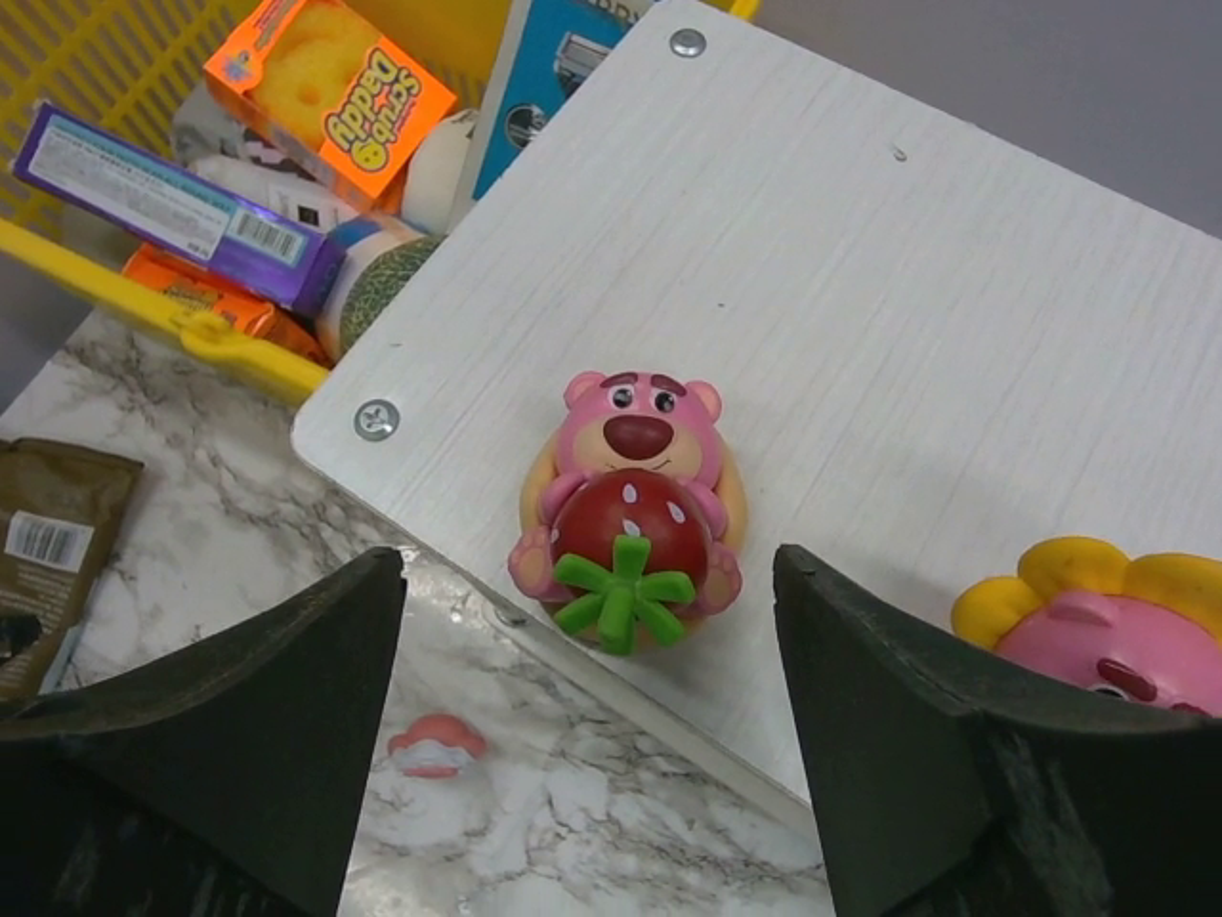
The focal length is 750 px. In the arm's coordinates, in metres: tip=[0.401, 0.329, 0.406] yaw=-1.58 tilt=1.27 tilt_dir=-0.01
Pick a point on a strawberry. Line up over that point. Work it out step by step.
Strawberry: pixel (629, 505)
Spot straight below the gripper: (585, 561)
Gap right in the image: about 0.009 m
Gap up in the image: about 0.007 m
Image right, in the arm's axes = (cos(yaw), sin(yaw)) = (cos(-1.58), sin(-1.58)) = (-0.009, -1.000)
Image up, in the arm's axes = (-sin(yaw), cos(yaw)) = (1.000, -0.009)
Move = gap right * image right + gap up * image up = 0.009 * (-0.009, -1.000) + 0.007 * (1.000, -0.009) = (0.007, -0.009) m
New position = tip + move = (0.401, 0.329) + (0.007, -0.009) = (0.408, 0.320) m
Length of the move = sqrt(0.007^2 + (-0.009)^2) = 0.011 m
Lined up before moving (within 0.02 m)? 0.011 < 0.02, so yes
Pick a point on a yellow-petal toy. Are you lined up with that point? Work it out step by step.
Yellow-petal toy: pixel (1098, 619)
Spot straight below the gripper: (585, 561)
Gap right in the image: about 0.090 m
Gap up in the image: about -0.016 m
Image right, in the arm's axes = (cos(yaw), sin(yaw)) = (cos(-1.58), sin(-1.58)) = (-0.009, -1.000)
Image up, in the arm's axes = (-sin(yaw), cos(yaw)) = (1.000, -0.009)
Move = gap right * image right + gap up * image up = 0.090 * (-0.009, -1.000) + (-0.016) * (1.000, -0.009) = (-0.017, -0.090) m
New position = tip + move = (0.401, 0.329) + (-0.017, -0.090) = (0.384, 0.239) m
Length of the move = sqrt((-0.017)^2 + (-0.090)^2) = 0.092 m
Lined up (within 0.02 m)? 0.092 >= 0.02, so no
